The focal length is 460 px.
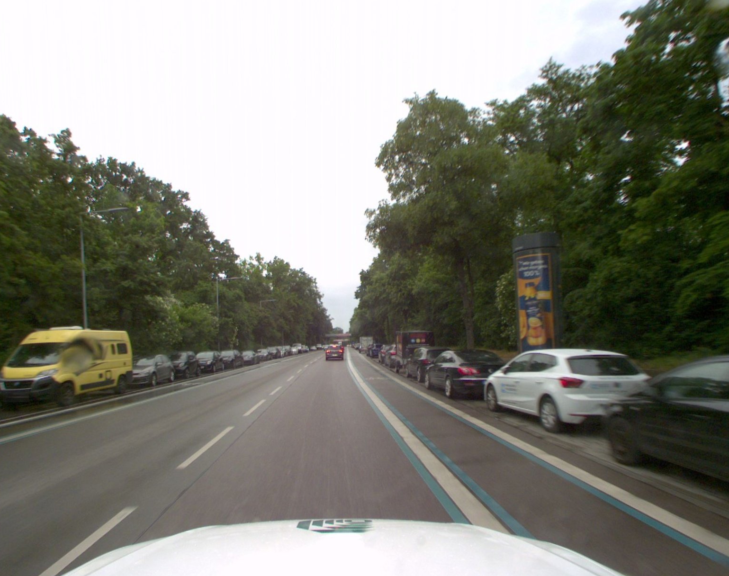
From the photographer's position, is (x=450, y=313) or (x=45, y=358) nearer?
(x=45, y=358)

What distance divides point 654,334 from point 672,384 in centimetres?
1353

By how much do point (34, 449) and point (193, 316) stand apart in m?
30.0

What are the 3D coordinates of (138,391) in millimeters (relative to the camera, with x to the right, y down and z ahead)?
(-9029, 4031, 17251)

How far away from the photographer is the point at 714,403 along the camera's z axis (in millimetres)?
4719

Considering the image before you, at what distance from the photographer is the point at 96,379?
15177 mm

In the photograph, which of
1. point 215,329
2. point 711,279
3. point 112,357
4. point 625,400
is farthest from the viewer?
point 215,329

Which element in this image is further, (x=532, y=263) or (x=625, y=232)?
(x=625, y=232)

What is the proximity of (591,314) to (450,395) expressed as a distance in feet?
33.8

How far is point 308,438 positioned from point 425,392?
7.79 meters

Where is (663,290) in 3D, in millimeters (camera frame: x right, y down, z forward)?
(10138, 184, 16747)

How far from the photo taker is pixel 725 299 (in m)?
15.9

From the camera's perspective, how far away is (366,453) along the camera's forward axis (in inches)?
248

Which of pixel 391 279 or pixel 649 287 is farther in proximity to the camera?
pixel 391 279

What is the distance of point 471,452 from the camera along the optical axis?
21.3 ft

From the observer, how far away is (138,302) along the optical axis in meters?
25.9

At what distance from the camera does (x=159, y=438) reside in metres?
7.39

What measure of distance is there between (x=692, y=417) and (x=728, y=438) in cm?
44

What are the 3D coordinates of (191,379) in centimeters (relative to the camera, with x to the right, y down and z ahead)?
(-915, 475, 2302)

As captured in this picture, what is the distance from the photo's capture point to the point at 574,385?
774 centimetres

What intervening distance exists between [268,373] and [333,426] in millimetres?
17685

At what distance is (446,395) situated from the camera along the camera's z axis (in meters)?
13.7

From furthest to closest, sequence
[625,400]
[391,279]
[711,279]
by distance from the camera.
[391,279] > [711,279] > [625,400]
